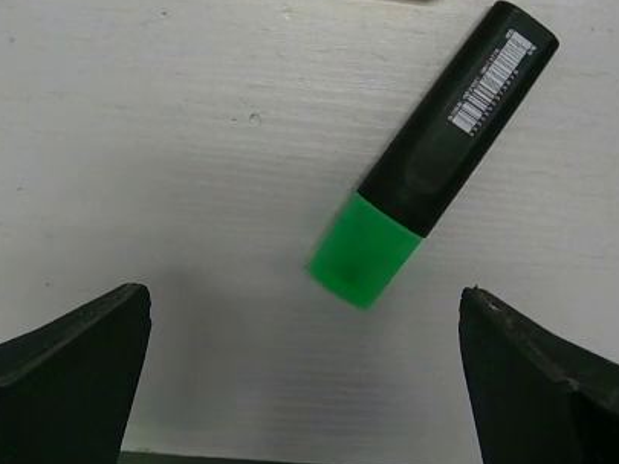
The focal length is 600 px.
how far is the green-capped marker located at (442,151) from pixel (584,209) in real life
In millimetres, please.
~58 millimetres
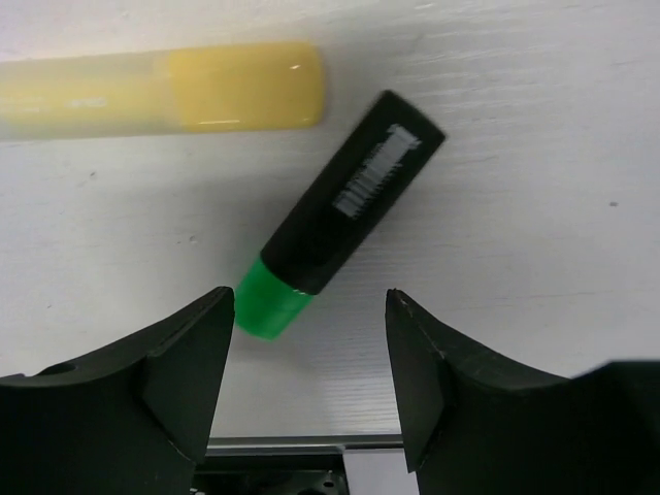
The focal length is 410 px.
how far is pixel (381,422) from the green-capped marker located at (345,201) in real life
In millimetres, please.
~136 millimetres
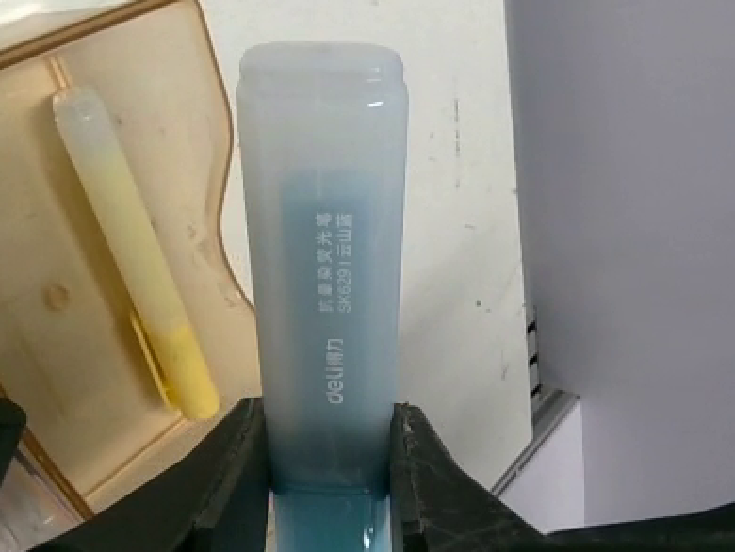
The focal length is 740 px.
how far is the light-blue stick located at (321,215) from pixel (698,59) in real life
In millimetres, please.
~372 millimetres
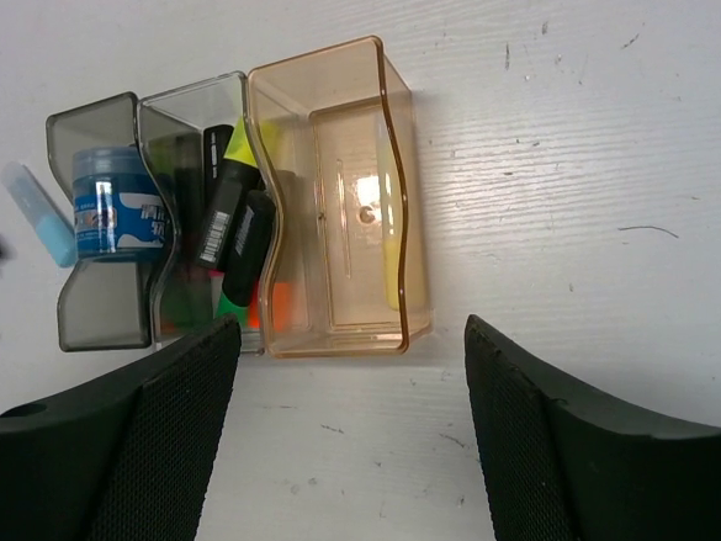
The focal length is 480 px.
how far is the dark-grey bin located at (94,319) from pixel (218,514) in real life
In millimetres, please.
~167 millimetres
